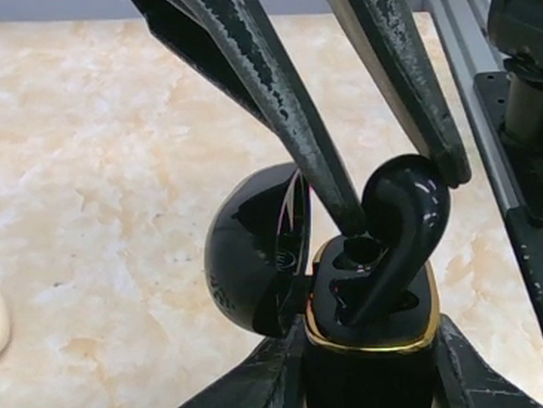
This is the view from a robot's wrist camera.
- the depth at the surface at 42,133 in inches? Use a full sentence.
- The surface at 42,133 has a depth from the camera of 22.4 inches.
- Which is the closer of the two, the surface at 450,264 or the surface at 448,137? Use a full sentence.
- From the camera's viewpoint, the closer of the surface at 450,264 and the surface at 448,137 is the surface at 448,137.
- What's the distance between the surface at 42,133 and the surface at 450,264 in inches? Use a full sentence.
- The real-world distance between the surface at 42,133 and the surface at 450,264 is approximately 13.9 inches.
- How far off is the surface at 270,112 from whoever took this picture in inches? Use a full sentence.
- The photo places the surface at 270,112 at a depth of 4.0 inches.
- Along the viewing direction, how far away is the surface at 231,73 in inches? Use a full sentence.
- The distance between the lens and the surface at 231,73 is 5.3 inches.
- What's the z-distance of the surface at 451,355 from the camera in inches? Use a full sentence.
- The surface at 451,355 is at a depth of 4.2 inches.
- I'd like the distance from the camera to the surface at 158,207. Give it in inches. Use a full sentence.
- Measured from the camera, the surface at 158,207 is 19.2 inches away.
